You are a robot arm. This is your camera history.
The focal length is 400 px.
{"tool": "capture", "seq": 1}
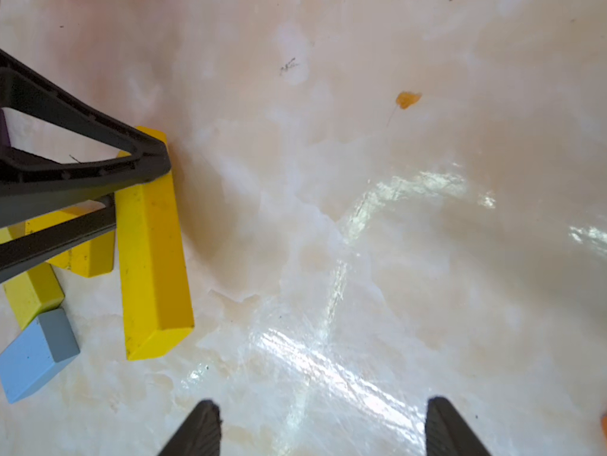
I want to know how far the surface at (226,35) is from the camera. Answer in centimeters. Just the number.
17.9
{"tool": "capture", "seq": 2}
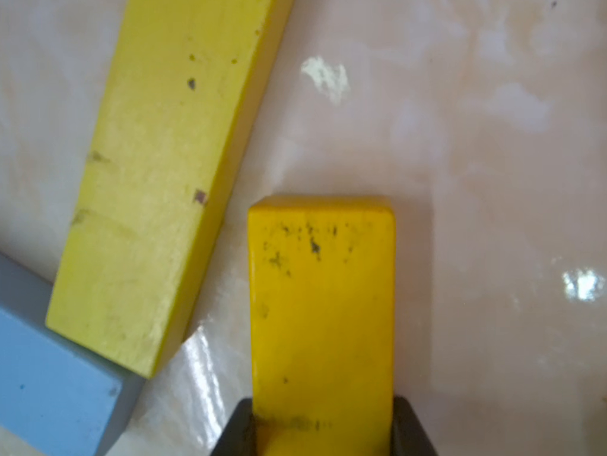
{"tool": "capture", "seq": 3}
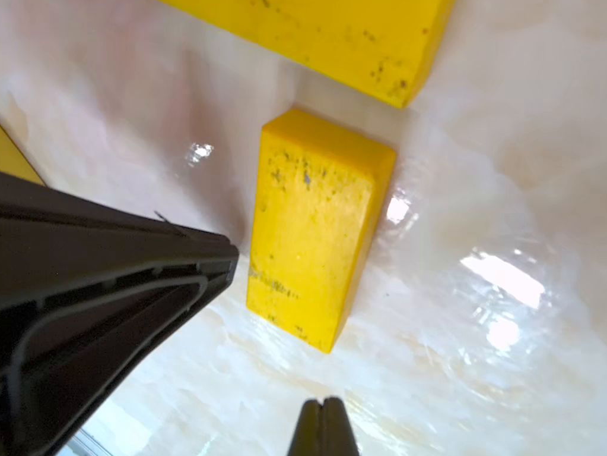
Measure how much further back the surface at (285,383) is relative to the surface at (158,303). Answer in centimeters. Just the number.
5.3
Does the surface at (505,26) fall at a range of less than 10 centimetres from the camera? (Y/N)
Y.
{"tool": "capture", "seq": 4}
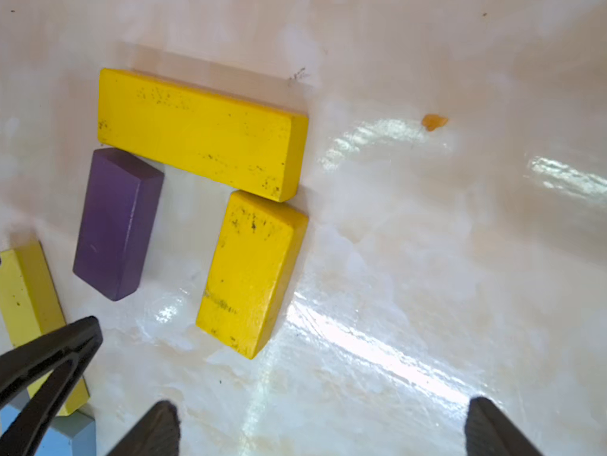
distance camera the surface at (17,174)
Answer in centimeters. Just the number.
22.3
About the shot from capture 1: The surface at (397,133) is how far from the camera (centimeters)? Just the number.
14.7
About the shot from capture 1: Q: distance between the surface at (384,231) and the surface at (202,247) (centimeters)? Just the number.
9.0
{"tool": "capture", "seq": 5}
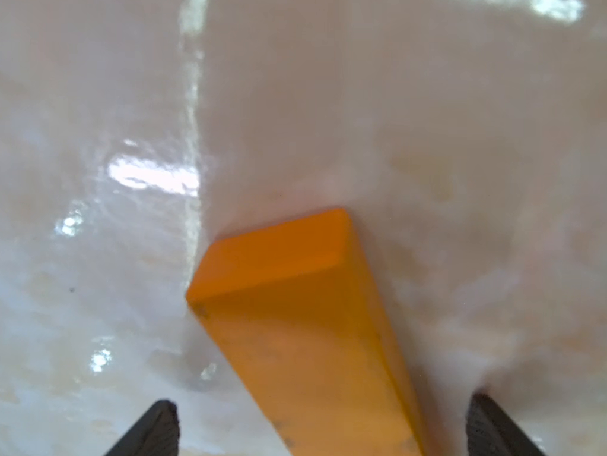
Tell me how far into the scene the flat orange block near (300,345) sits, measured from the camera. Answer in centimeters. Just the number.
6.9
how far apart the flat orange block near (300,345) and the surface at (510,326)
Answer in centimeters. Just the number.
4.7
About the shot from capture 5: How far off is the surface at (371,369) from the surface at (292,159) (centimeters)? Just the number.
3.7
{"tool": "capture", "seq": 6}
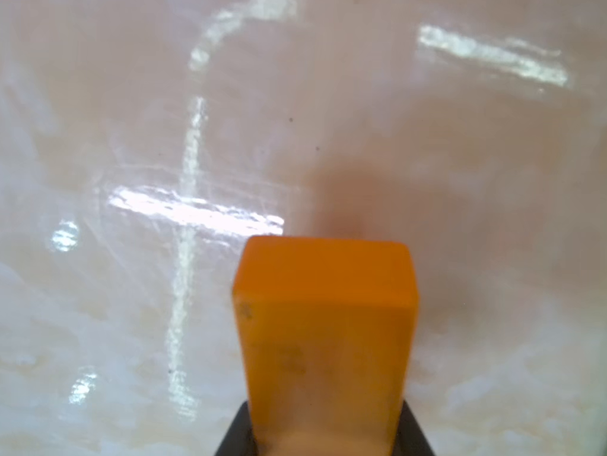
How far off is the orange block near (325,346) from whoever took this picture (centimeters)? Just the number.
6.5
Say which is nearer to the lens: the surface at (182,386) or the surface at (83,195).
surface at (83,195)
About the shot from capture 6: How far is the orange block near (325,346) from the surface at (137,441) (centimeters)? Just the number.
11.5
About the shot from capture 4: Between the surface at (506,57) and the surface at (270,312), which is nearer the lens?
surface at (506,57)
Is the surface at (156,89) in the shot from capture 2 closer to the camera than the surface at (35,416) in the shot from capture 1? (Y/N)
Y.
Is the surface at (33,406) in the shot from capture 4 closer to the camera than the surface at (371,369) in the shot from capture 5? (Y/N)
N.
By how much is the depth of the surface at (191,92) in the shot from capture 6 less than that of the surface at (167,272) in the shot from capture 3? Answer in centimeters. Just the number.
2.6
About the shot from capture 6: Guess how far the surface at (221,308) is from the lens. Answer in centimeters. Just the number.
11.1
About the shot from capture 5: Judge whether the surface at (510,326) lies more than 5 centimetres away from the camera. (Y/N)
Y.
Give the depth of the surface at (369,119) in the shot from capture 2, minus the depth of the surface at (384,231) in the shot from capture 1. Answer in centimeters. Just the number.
-6.2
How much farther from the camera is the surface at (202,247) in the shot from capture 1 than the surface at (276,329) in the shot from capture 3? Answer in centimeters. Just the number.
4.2
